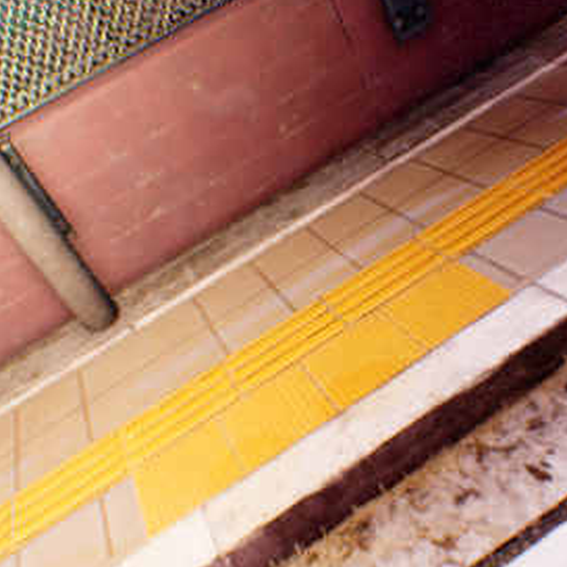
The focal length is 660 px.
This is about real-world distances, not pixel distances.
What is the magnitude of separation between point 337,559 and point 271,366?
0.84 m

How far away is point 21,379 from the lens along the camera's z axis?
11.5 feet

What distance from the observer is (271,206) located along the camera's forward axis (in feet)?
12.6

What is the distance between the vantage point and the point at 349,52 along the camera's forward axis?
379 centimetres

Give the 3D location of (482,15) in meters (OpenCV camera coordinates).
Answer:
(1.20, -1.60, 3.99)

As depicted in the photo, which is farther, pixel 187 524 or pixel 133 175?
pixel 133 175

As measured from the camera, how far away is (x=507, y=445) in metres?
2.07

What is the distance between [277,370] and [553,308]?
104 cm

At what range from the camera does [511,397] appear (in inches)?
85.9

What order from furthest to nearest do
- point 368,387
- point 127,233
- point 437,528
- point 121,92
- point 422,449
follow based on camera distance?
point 127,233
point 121,92
point 368,387
point 422,449
point 437,528

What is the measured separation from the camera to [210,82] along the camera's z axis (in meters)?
3.58

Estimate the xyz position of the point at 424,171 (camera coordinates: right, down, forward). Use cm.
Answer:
(73, -58, 343)

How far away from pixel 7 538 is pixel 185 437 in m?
0.77

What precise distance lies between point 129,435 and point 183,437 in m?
0.29

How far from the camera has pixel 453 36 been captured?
3.97 m

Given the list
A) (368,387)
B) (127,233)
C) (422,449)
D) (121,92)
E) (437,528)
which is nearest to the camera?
(437,528)

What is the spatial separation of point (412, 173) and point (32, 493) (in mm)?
2336

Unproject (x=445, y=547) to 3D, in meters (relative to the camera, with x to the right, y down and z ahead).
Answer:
(0.47, 0.77, 1.89)

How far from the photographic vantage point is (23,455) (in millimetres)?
2938

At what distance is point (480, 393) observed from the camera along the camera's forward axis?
213 cm

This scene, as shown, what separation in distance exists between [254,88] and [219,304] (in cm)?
125

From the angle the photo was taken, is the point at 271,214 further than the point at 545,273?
Yes
